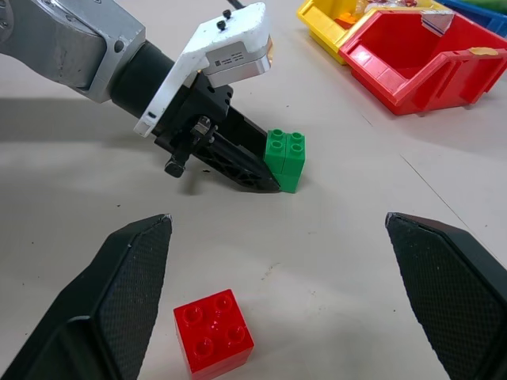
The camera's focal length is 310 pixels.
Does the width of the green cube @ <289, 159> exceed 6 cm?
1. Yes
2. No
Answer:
2
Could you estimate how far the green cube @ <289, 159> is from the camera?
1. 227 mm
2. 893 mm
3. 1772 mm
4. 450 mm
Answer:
1
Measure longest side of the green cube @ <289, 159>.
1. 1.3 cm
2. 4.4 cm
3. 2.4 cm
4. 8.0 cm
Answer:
2
